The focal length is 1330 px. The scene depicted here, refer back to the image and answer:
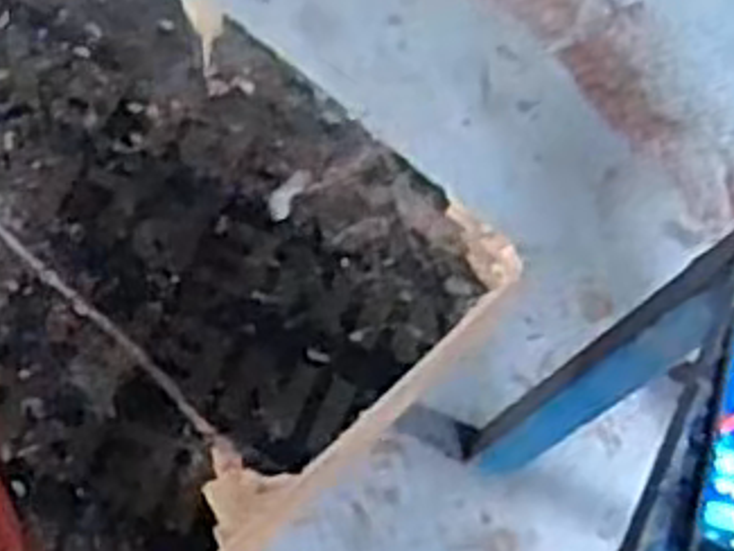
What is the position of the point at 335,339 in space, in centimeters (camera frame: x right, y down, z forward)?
(-1.2, 2.4, 48.7)

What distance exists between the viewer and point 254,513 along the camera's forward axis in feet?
1.493

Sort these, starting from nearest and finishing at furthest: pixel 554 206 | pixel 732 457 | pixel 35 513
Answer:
pixel 35 513
pixel 732 457
pixel 554 206

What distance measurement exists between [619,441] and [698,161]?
356mm

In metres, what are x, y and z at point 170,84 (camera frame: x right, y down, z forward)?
(-0.079, -0.077, 0.532)

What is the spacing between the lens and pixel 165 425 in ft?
1.509

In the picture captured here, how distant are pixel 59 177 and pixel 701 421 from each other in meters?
0.403

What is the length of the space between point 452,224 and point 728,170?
96.1 cm

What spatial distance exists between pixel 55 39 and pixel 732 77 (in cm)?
109.1

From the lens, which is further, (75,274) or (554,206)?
(554,206)

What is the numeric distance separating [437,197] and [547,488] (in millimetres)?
734

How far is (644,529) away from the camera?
27.92 inches

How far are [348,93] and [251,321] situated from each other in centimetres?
95.9

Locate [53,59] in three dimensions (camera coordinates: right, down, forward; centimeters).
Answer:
(-12.7, -8.7, 53.0)

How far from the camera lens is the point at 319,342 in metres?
0.485

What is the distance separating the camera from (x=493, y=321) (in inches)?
51.26

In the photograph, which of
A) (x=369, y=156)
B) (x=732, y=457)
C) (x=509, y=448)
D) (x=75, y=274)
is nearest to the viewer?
(x=75, y=274)

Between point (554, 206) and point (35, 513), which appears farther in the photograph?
point (554, 206)

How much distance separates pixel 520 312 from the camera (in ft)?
4.314

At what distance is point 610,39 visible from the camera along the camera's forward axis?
1503mm

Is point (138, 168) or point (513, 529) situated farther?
point (513, 529)

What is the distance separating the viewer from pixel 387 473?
1.204 metres

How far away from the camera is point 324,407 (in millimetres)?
471
